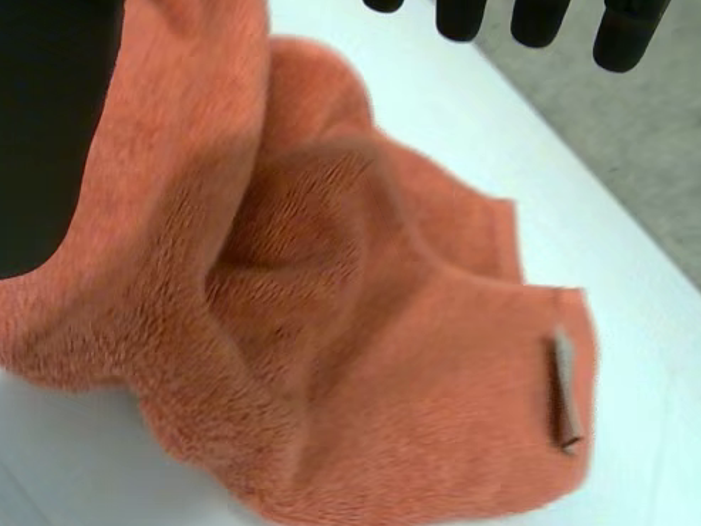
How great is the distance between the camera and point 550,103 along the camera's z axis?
22.38 inches

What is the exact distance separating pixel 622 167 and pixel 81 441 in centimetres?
54.8

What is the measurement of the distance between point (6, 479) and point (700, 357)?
50.9 cm

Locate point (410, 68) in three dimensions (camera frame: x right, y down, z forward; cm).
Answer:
(4.9, -16.1, 45.7)

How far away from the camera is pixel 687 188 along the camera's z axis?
1.763ft

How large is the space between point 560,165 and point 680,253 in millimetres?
162

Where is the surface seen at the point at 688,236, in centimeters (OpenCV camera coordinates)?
(34.2, -2.6, 55.7)

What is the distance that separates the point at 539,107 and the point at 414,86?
19.7cm

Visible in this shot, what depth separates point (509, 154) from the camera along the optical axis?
480 mm

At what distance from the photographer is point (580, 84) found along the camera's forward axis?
0.55 meters

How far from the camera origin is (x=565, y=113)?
56.6cm

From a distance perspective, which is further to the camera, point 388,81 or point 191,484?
point 388,81

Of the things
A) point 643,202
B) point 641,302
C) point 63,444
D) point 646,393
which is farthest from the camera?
point 643,202

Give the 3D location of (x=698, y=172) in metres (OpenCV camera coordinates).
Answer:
(0.335, -0.087, 0.526)

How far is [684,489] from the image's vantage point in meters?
0.35

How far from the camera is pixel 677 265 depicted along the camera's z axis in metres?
0.57

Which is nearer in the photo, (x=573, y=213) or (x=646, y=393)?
(x=646, y=393)

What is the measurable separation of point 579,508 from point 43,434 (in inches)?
9.74

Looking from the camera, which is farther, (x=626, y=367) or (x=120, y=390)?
(x=626, y=367)

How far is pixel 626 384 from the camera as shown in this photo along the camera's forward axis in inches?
14.83

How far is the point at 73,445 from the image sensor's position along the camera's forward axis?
0.17 meters

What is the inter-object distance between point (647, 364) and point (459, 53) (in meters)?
0.33

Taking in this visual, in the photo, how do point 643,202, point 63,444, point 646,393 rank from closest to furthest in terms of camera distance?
1. point 63,444
2. point 646,393
3. point 643,202
